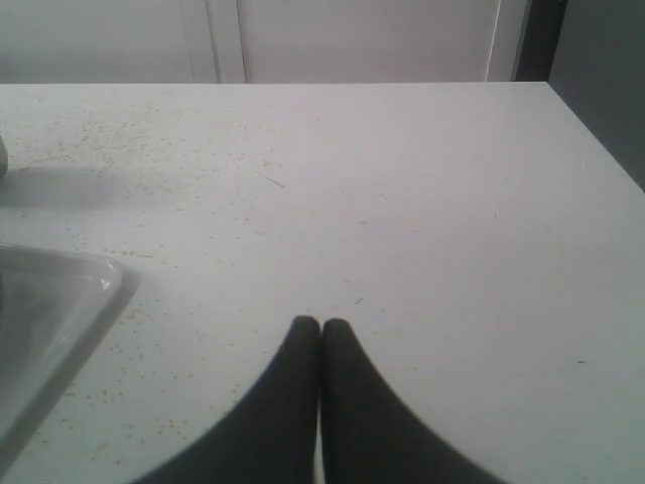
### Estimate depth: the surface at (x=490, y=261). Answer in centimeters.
About 37.8 cm.

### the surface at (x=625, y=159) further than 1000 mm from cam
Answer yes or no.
No.

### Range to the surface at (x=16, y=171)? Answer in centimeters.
About 51.7 cm.

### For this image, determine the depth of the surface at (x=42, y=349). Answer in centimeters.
About 32.6 cm.

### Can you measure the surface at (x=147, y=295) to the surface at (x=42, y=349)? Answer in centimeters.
About 7.2 cm.

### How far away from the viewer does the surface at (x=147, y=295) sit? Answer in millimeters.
About 363 mm.

